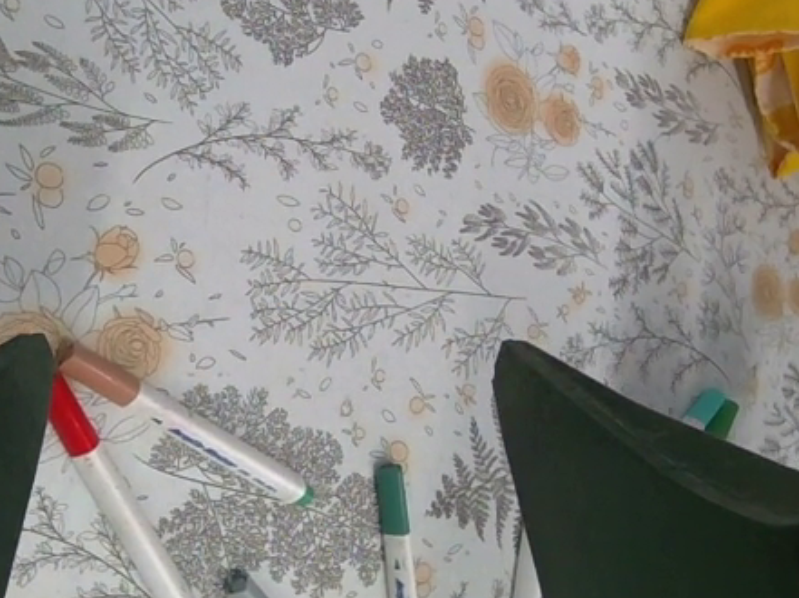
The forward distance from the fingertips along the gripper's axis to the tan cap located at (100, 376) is 73mm.
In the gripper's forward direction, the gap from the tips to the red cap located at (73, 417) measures 58mm.
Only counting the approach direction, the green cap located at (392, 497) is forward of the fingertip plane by 63mm.
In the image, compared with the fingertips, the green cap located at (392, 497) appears lower.
